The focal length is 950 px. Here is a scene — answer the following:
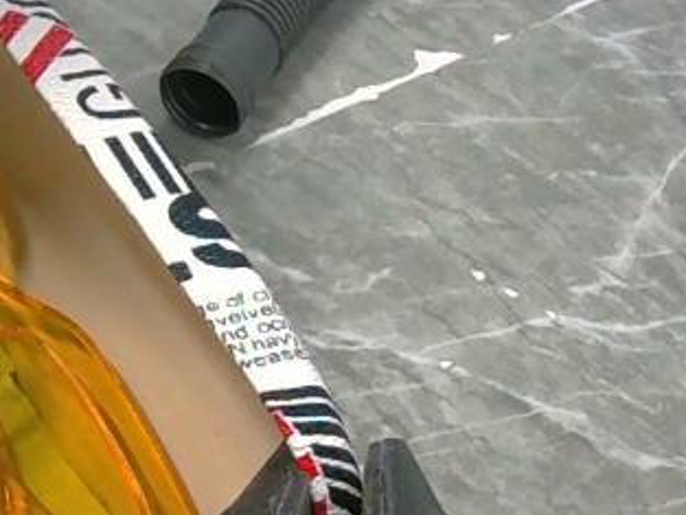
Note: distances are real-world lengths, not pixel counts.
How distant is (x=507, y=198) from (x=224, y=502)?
17.4 centimetres

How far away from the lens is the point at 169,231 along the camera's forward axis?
0.443 feet

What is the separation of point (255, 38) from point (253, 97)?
0.017 m

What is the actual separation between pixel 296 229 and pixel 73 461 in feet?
0.363

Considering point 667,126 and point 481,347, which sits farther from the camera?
point 667,126

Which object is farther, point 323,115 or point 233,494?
point 323,115

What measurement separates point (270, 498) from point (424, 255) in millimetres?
164

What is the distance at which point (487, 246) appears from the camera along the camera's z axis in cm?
28.3

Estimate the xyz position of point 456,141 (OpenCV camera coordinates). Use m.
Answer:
(0.037, -0.037, 0.308)

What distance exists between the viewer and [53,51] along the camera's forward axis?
155mm

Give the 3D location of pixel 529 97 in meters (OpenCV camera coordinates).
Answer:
(0.066, -0.055, 0.337)

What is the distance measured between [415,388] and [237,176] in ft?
0.254

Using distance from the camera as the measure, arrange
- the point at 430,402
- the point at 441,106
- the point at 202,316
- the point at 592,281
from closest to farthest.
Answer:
the point at 202,316
the point at 430,402
the point at 592,281
the point at 441,106

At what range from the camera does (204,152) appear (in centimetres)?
26.9

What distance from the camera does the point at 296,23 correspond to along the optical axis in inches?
11.37

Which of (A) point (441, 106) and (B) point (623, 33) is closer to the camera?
(A) point (441, 106)

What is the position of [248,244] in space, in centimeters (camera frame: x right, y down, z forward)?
(-2.5, -0.3, 25.3)

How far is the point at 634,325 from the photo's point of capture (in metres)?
0.284

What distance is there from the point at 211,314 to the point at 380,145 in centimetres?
17.5

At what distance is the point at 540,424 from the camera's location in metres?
0.248

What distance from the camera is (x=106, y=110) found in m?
0.149

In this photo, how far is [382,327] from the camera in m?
0.251

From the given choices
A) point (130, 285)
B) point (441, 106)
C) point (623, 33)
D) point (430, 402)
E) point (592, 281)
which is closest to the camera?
point (130, 285)
